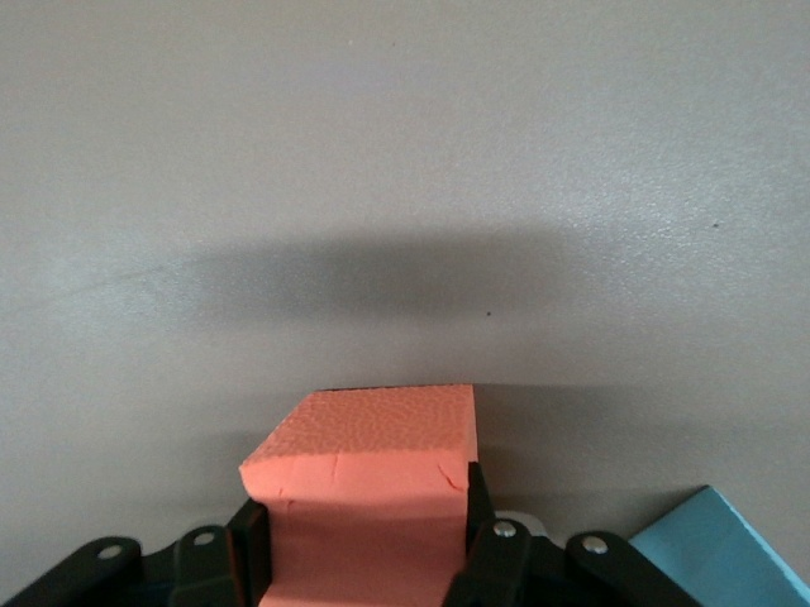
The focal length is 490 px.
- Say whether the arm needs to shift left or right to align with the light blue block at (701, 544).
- Right
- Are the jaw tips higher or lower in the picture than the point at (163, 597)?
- Higher
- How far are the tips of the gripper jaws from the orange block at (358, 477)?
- About 5.0 centimetres
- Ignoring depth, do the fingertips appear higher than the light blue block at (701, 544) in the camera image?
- Yes
